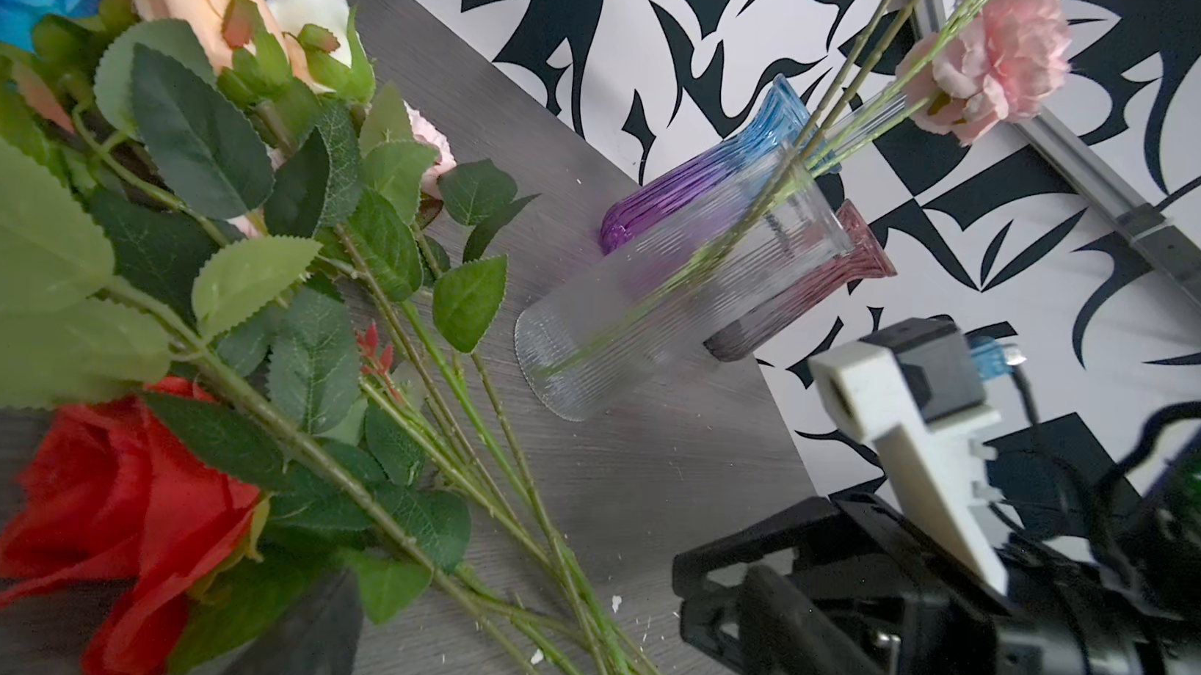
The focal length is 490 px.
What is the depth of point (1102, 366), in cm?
57.8
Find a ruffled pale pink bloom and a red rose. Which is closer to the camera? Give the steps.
Ruffled pale pink bloom: at (1002, 65), depth ≈ 26.6 cm
Red rose: at (131, 511), depth ≈ 11.2 cm
Compare the depths: 11.2 < 26.6
Closer to the camera: red rose
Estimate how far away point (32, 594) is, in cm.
13.2
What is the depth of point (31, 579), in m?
0.110
